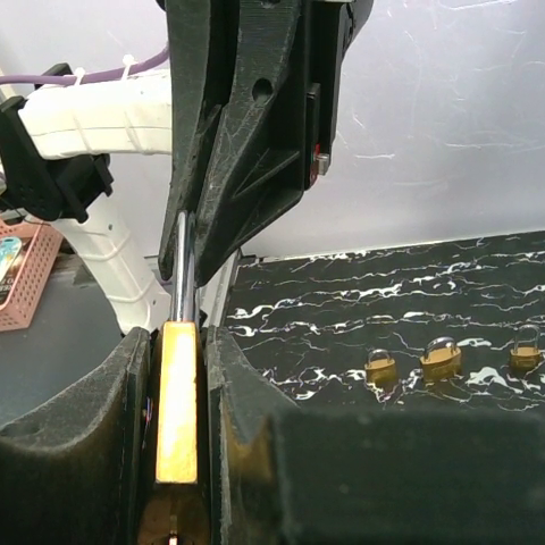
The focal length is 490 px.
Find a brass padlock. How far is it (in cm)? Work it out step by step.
Position in the image: (439, 360)
Edges: (420, 362), (459, 356)
Span in pixels = √((459 − 420)² + (362 − 356)²) = 39 px
Actual span ≈ 4.6 cm
Depth = focal length × actual span ÷ span in pixels = 490 × 4.6 ÷ 39 = 57.8 cm
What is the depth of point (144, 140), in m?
0.381
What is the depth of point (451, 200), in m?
0.780
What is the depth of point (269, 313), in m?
0.787
